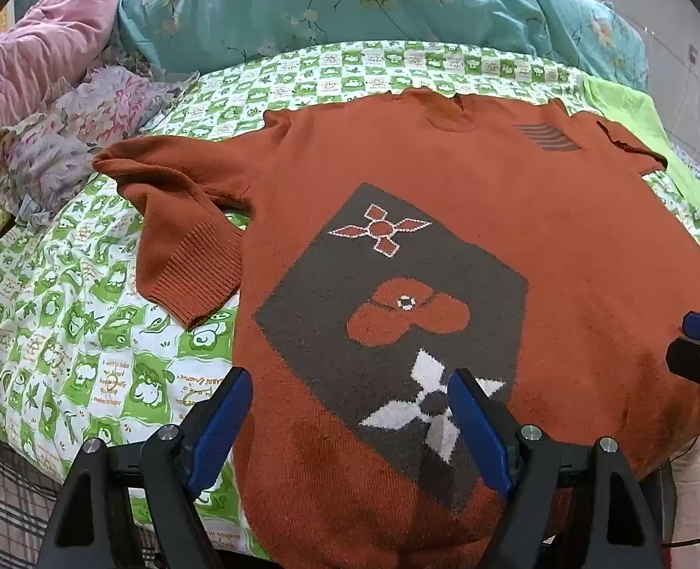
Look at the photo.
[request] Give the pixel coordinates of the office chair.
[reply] I don't see an office chair.
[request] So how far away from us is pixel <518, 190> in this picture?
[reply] Approximately 9.6 in.
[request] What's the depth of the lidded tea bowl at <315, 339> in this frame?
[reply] This photo doesn't show any lidded tea bowl.
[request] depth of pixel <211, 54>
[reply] That's 17.1 in.
